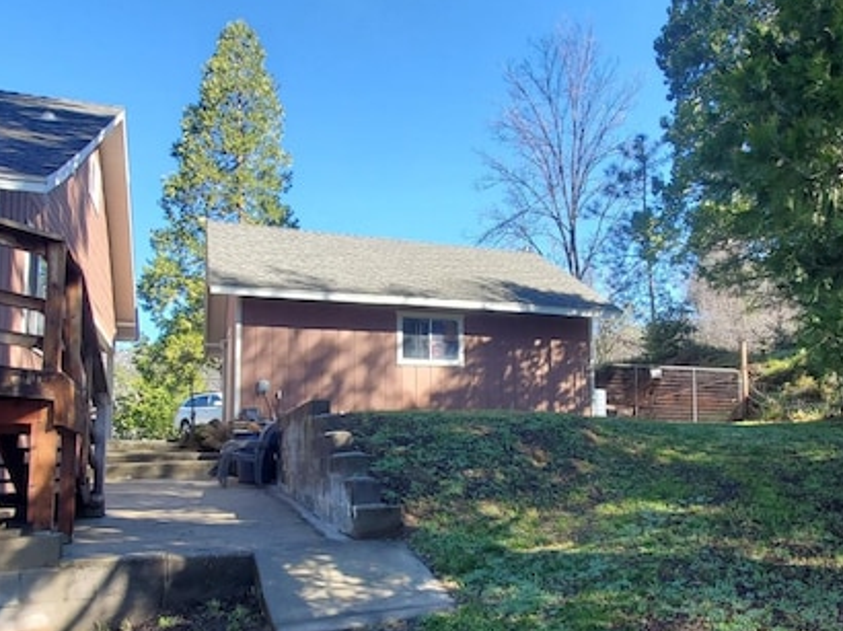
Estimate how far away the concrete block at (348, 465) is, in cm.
571.9
